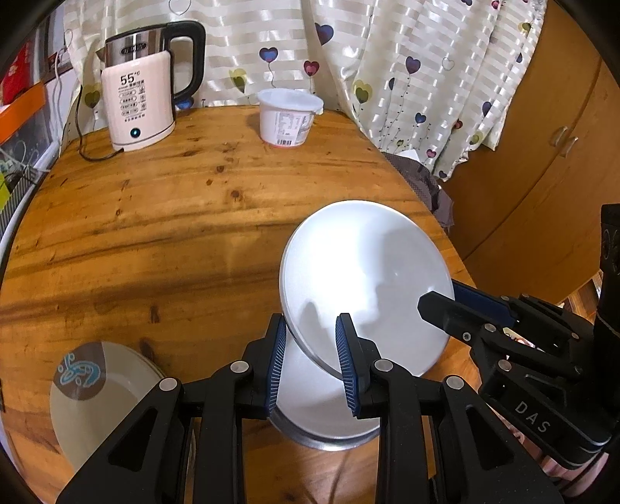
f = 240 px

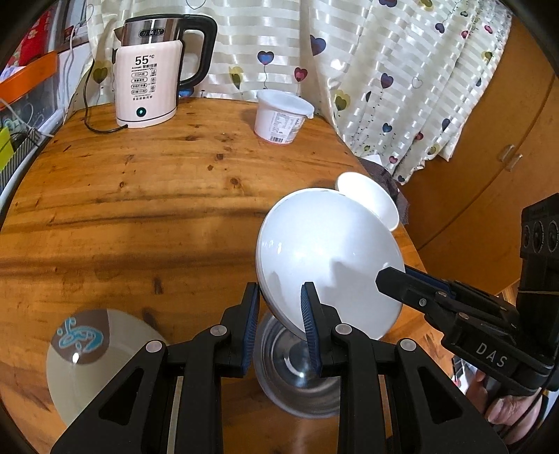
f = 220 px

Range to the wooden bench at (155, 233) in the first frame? Roughly 24.2 cm from the viewpoint.
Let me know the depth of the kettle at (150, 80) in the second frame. I'd estimate 26.1 cm.
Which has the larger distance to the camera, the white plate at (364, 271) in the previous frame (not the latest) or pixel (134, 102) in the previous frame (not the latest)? pixel (134, 102) in the previous frame (not the latest)
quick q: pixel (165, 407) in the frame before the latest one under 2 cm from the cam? no
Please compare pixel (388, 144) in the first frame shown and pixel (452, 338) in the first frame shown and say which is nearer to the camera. Pixel (452, 338) in the first frame shown is closest.
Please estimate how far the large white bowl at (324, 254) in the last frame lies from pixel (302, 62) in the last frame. Looks like 61.1 cm.
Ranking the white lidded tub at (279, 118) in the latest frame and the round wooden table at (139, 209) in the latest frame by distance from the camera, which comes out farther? The farther one is the white lidded tub.
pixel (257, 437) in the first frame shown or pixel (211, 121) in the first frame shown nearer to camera Pixel (257, 437) in the first frame shown is closer to the camera.
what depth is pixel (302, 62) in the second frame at It's roughly 48.3 cm from the lens.
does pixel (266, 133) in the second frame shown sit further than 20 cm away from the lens yes
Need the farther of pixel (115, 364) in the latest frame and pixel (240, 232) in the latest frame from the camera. I think pixel (240, 232) in the latest frame.
